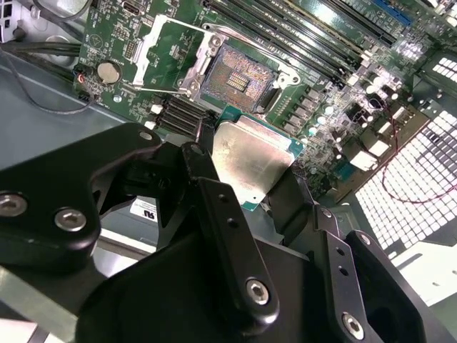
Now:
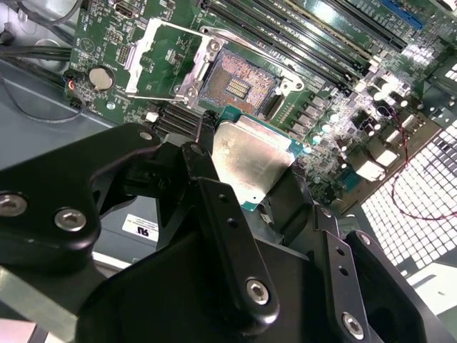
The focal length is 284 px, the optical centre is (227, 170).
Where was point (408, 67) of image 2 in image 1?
[398, 62]
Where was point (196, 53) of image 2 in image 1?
[198, 49]
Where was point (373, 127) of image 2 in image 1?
[366, 119]
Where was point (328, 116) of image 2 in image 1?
[323, 109]
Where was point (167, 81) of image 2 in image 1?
[171, 75]
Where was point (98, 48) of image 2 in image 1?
[106, 43]
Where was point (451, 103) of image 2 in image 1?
[439, 96]
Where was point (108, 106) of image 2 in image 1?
[115, 99]
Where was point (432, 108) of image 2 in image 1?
[421, 101]
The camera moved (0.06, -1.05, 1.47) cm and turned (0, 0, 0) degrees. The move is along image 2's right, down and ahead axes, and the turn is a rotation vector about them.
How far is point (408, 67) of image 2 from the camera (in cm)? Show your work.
In image 1: (398, 62)
Lens distortion: small
Without the rotation = (398, 62) rotated by (0, 0, 0) degrees = (398, 62)
Disparity in x = 398 − 408 = -10 px
Pixels from centre = 398 − 227 = 171 px
Depth = (focal length × move right − pixels from centre × move ahead) ÷ disparity = (284 × 0.06 − 171 × 1.47) ÷ (-10) = (17.04 − 251.37) ÷ (-10) = -234.33 ÷ (-10) = 23.4 cm
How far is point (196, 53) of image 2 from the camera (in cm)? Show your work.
In image 1: (198, 49)
Lens distortion: small
Without the rotation = (198, 49) rotated by (0, 0, 0) degrees = (198, 49)
Disparity in y = 49 − 53 = -4 px, too small to triangulate
Estimated depth ≈ 23.2 cm
